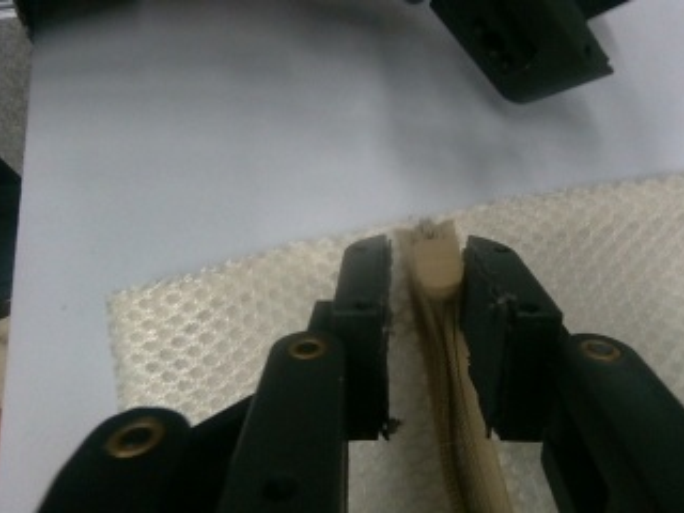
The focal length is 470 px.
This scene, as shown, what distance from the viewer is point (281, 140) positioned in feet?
0.471

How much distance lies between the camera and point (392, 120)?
0.142 meters

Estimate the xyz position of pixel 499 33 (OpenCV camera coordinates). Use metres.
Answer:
(0.038, -0.053, 0.108)

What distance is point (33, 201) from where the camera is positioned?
14.5 centimetres

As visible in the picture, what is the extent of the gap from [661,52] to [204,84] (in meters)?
0.148

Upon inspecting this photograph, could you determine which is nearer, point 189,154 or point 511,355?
point 511,355

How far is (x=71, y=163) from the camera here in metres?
0.148

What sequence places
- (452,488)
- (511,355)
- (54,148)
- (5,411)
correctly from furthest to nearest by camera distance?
(54,148), (5,411), (452,488), (511,355)

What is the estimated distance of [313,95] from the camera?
0.148 metres

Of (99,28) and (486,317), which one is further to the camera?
(99,28)

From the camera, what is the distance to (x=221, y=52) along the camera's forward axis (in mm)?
157

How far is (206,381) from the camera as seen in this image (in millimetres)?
118

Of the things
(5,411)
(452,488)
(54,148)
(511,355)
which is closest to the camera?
(511,355)

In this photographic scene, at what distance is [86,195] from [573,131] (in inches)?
5.78

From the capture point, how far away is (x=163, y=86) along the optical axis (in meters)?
0.155

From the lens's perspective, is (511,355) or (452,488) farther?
(452,488)

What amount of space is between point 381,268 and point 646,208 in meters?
0.085

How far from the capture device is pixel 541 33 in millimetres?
104

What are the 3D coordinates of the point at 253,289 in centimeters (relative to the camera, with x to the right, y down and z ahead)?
(-2.3, 0.9, 12.5)

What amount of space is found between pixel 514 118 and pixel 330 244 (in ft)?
0.226

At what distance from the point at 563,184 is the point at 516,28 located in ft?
0.152

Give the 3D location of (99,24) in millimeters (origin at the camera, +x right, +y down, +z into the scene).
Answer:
(-83, -80, 167)
